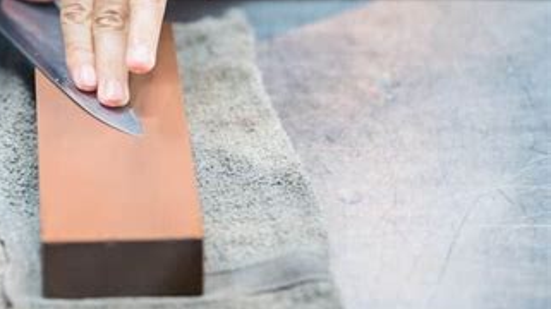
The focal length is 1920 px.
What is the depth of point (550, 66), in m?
1.15
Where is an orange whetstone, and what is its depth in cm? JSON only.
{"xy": [119, 194], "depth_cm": 94.6}
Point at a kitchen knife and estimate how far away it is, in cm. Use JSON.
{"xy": [30, 31], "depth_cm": 111.1}
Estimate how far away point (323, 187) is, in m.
1.03
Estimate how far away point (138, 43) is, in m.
1.04
